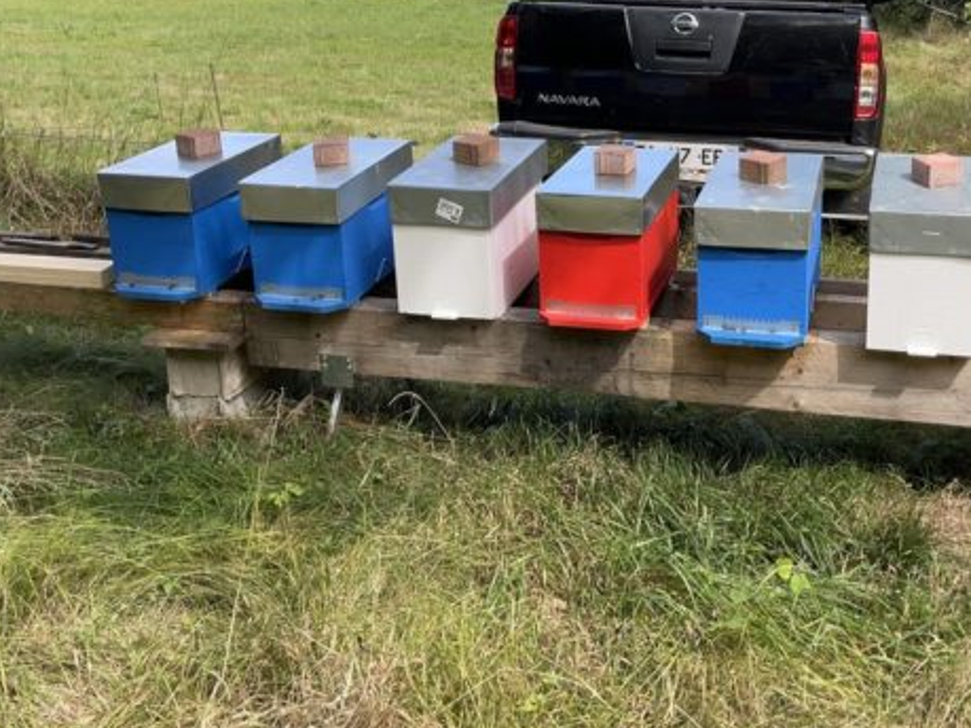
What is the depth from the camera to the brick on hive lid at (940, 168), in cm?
333.8
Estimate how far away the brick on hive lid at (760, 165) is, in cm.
334.4
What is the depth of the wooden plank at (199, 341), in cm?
374.6
